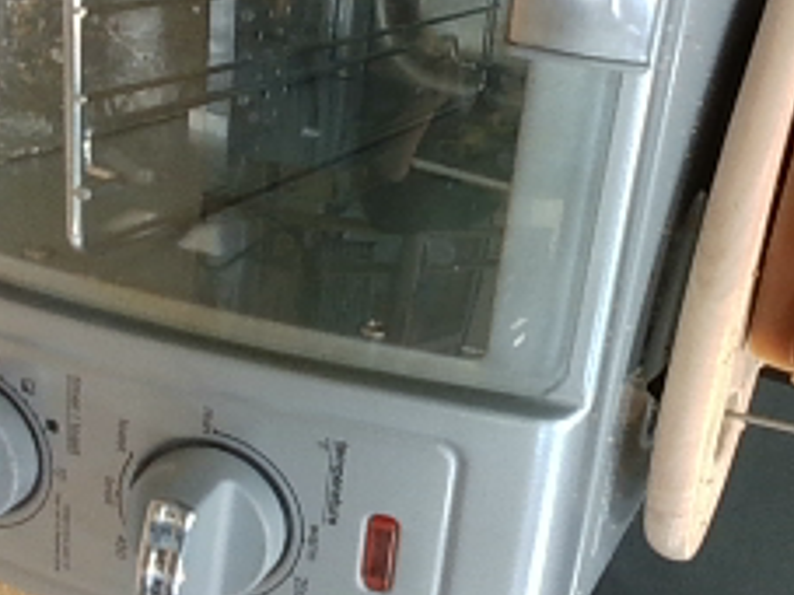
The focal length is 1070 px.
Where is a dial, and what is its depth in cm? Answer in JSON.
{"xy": [208, 512], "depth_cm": 21.8}
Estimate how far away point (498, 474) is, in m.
0.22
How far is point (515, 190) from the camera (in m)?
0.21
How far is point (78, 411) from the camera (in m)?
0.24
